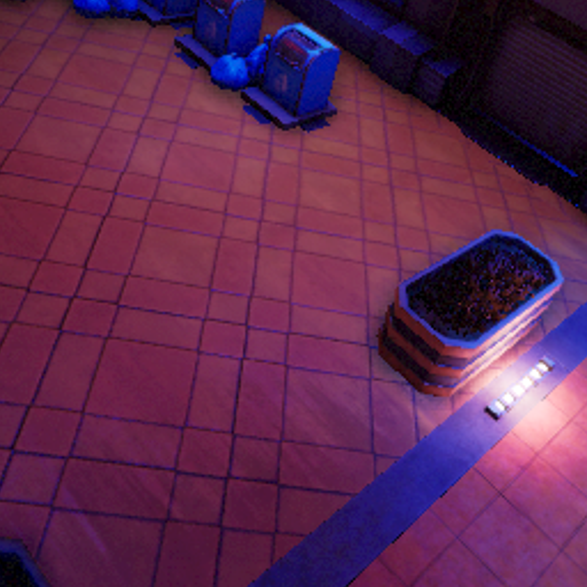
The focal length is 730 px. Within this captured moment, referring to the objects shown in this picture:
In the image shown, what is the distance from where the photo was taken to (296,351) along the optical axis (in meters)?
7.74

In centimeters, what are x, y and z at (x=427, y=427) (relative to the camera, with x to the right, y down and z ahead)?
(136, 129, 739)

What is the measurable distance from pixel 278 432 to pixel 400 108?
6.82 meters

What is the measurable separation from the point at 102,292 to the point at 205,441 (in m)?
2.03

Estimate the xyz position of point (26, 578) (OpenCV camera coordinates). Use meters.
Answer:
(-1.66, 1.76, 5.02)

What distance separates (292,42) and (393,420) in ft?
19.3

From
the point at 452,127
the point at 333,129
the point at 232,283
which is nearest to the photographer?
the point at 232,283

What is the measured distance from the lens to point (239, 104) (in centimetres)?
1093

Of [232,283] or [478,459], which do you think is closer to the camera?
[478,459]

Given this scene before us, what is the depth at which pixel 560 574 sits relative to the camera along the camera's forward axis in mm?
6564

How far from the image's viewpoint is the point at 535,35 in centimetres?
1084

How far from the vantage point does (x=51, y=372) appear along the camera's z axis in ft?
22.9

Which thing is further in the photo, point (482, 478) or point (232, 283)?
point (232, 283)

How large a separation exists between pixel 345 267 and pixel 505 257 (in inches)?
74.6

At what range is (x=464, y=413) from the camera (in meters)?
7.58

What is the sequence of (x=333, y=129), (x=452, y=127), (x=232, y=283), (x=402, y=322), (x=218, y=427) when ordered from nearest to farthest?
(x=218, y=427) < (x=402, y=322) < (x=232, y=283) < (x=333, y=129) < (x=452, y=127)

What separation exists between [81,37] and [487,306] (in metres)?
7.69

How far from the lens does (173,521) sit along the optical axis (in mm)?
6233

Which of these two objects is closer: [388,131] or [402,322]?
[402,322]

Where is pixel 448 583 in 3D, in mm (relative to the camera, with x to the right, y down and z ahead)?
(1313, 2368, 6313)

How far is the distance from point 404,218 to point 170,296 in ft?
11.5

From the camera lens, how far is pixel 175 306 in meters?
7.85

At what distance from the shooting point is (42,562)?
19.1ft
